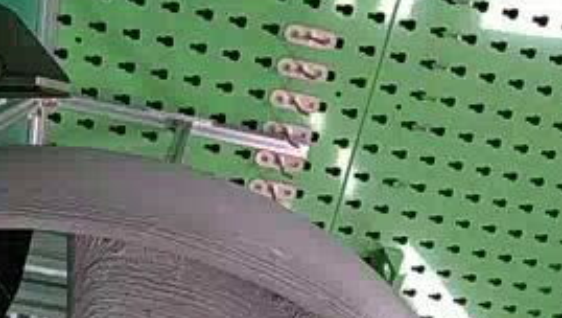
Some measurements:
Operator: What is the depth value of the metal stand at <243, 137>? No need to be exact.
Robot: 693 millimetres
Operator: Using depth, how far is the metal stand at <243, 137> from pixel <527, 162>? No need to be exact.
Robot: 480 millimetres
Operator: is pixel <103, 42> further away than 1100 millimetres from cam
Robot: No
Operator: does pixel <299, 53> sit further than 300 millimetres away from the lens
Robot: Yes
